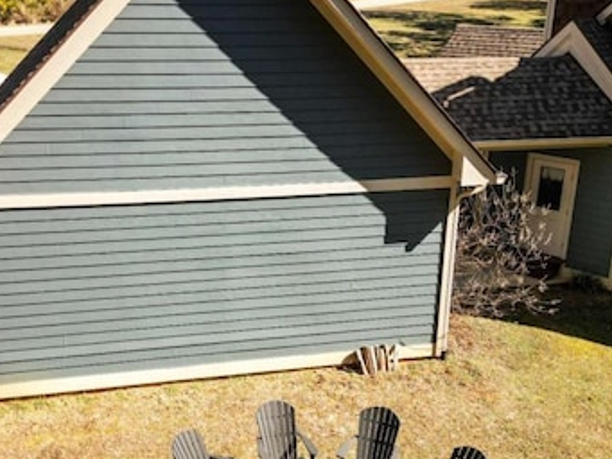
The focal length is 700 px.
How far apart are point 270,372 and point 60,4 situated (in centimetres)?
3639

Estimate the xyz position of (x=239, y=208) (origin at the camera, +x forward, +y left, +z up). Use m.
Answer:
(11.31, 1.08, 0.33)

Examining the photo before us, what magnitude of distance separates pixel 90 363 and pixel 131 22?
534 centimetres

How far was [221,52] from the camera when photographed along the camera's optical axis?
10600 millimetres

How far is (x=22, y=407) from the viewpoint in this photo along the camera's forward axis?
35.3ft

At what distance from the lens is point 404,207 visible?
39.7 feet

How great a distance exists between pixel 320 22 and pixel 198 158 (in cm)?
278

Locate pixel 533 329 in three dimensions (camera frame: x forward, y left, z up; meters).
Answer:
(14.74, -4.70, -2.08)

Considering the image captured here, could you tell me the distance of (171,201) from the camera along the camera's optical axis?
10912mm

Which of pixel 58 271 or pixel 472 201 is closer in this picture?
pixel 58 271

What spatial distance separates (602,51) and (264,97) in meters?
9.39

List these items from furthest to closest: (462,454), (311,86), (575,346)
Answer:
(575,346) > (311,86) > (462,454)

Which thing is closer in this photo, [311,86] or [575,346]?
[311,86]

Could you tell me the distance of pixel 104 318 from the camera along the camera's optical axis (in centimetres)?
1103

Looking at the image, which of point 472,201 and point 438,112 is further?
point 472,201

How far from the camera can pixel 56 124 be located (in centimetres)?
1004

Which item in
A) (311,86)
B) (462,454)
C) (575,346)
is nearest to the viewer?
(462,454)

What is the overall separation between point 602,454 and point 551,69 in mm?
9691

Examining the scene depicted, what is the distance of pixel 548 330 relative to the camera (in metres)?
14.7

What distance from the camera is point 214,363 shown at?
1178 centimetres

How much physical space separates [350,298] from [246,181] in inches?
111

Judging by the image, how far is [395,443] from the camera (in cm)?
958

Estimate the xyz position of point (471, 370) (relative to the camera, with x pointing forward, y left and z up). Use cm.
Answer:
(1288, -300, -258)
